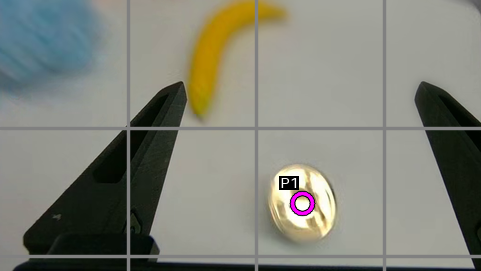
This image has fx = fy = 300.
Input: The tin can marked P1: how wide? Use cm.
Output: 6.5 cm
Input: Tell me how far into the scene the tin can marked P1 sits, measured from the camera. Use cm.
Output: 28.7 cm
